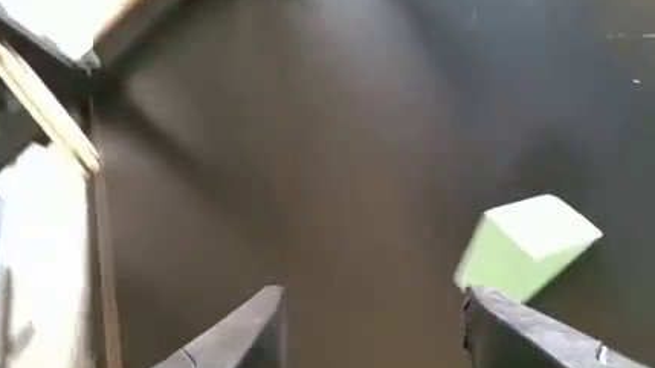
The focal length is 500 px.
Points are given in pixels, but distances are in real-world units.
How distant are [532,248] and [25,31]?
0.497 m

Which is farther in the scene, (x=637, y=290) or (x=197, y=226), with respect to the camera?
(x=197, y=226)

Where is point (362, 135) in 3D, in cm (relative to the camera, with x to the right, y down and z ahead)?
(2.2, -3.0, 31.1)

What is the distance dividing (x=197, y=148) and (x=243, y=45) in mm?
102

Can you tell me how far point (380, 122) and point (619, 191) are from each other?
13.9cm

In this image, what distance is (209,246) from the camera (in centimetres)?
33.8

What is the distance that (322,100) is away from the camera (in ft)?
1.137

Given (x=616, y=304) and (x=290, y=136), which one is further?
(x=290, y=136)

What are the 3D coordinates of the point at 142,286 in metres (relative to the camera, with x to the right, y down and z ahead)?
(-0.135, 0.075, 0.358)

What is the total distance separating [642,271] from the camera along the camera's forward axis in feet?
0.639

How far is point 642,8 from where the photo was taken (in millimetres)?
250

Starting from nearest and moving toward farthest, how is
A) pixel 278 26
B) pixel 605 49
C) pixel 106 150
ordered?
pixel 605 49
pixel 278 26
pixel 106 150

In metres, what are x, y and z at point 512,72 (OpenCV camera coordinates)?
(0.101, -0.060, 0.274)

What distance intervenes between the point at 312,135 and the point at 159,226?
0.464 ft

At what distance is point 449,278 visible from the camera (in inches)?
9.30

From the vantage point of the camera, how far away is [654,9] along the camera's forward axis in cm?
24.7

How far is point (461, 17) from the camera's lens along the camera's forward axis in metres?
0.313

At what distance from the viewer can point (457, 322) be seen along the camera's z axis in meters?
0.224

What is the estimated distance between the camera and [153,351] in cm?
32.0

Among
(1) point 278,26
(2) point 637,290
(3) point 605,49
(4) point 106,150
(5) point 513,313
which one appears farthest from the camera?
(4) point 106,150

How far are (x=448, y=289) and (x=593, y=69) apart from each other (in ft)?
0.432

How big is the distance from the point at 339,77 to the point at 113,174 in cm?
23.7
